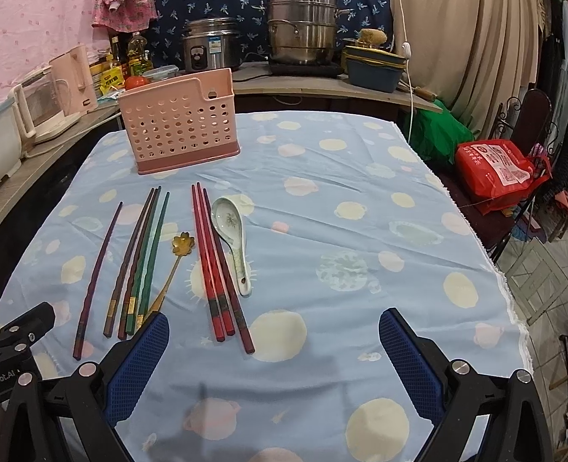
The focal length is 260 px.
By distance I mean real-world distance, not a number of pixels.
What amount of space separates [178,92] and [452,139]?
3.253ft

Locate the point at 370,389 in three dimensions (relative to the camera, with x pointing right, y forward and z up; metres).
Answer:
(0.068, 0.167, -0.121)

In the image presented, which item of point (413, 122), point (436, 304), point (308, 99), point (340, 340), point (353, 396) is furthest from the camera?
point (413, 122)

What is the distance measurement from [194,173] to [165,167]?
0.07m

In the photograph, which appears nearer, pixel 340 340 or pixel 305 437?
pixel 305 437

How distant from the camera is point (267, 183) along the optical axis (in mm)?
362

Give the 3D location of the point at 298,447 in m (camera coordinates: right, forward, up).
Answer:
(0.012, 0.136, -0.151)

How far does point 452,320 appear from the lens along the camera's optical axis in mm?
205

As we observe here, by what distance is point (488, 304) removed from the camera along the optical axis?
0.21 m

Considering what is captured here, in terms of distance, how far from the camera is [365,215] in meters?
0.31

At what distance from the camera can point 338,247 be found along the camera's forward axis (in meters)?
0.28

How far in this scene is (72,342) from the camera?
17.9 centimetres

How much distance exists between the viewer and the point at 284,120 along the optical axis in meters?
0.55

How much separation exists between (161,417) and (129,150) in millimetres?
527

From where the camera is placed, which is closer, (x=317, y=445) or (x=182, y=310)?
(x=317, y=445)

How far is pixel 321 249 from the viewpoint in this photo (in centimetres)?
27.3

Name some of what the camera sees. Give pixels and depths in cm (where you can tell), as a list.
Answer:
- gold flower spoon (172,267): 25.4 cm
- white ceramic spoon (233,235): 28.6 cm
- red bag (499,168)
- pink perforated utensil holder (180,126): 36.5 cm

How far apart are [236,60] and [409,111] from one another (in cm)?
73.2
